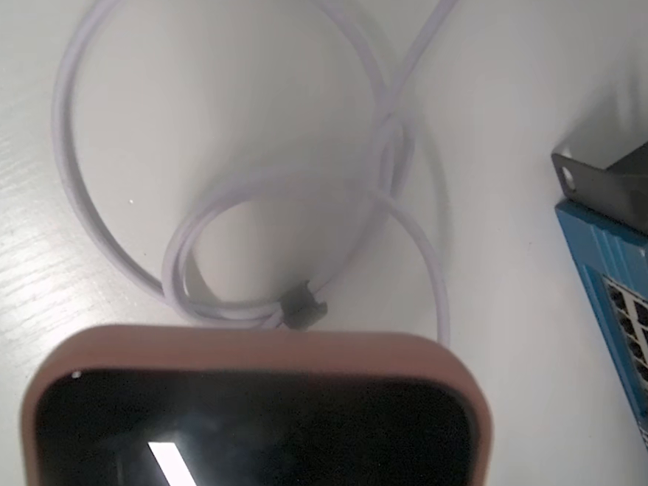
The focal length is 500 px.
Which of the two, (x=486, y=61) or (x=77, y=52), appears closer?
(x=77, y=52)

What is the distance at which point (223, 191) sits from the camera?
17.2 cm

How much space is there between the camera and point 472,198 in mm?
202

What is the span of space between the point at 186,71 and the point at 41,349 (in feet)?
0.37

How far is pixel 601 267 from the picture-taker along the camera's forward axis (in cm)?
20.8

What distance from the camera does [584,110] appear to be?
0.20 meters

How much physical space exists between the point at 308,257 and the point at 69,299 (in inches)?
3.63

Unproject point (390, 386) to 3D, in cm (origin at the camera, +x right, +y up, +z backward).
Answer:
(0.9, -2.0, -7.6)

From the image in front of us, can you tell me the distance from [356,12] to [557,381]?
18.1 cm

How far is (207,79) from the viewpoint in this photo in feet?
0.53

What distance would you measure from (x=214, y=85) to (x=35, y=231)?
0.261 ft

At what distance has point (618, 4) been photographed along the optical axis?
19.0 cm

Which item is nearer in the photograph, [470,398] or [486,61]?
[470,398]

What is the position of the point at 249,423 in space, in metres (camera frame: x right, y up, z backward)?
(-0.012, -0.026, -0.074)

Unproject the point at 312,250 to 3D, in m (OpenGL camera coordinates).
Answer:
(-0.006, -0.003, -0.192)

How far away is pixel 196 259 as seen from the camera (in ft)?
0.60

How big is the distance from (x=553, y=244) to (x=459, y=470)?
0.16 m

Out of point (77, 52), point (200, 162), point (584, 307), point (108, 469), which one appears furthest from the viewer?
point (584, 307)

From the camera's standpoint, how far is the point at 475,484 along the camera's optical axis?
8.3 centimetres

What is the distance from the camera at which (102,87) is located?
0.15 meters

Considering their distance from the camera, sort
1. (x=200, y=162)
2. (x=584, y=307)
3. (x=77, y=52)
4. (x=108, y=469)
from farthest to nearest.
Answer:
(x=584, y=307), (x=200, y=162), (x=77, y=52), (x=108, y=469)
